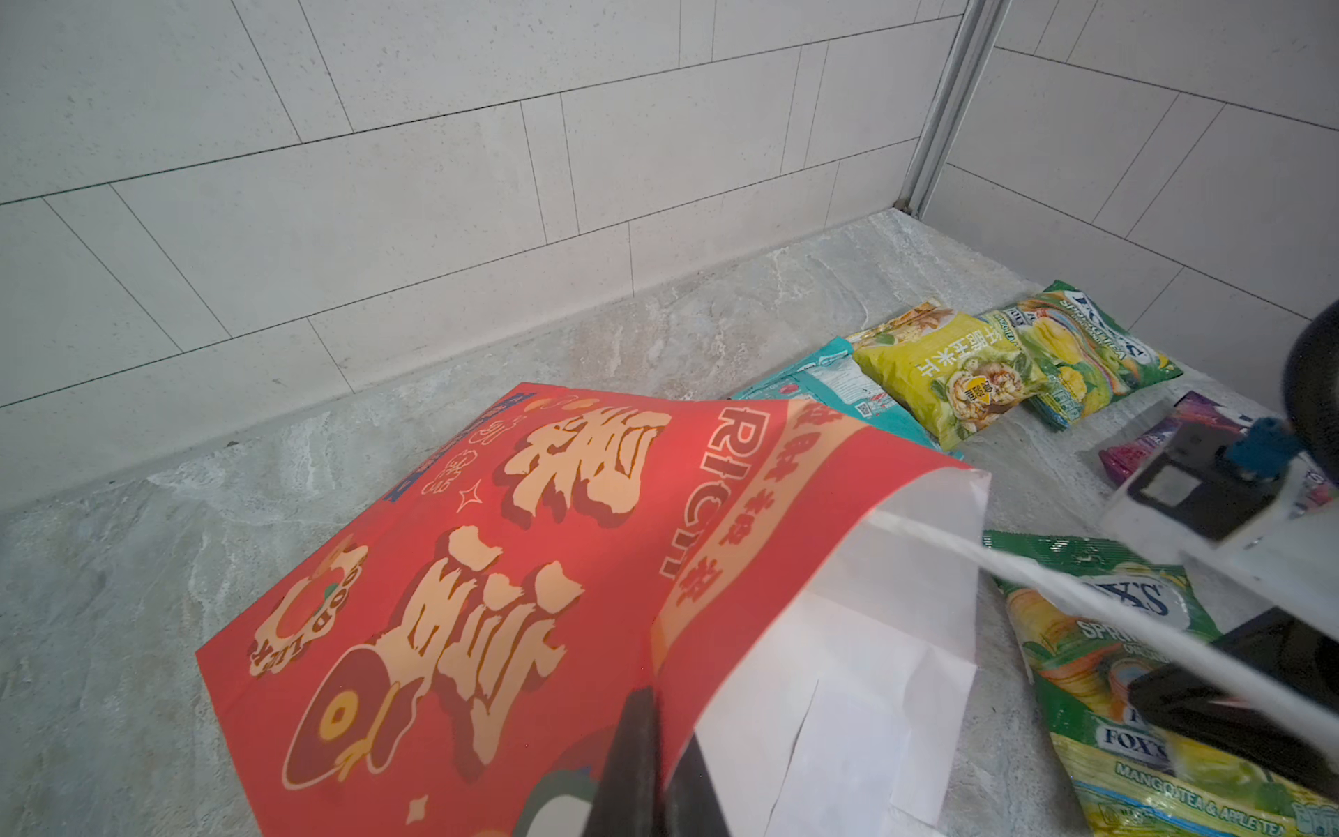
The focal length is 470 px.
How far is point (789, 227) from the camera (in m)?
0.621
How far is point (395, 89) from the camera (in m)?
0.365
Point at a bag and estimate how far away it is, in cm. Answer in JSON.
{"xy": [946, 361], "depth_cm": 42.9}
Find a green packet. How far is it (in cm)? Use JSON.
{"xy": [1095, 361], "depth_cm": 44.7}
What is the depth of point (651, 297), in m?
0.534
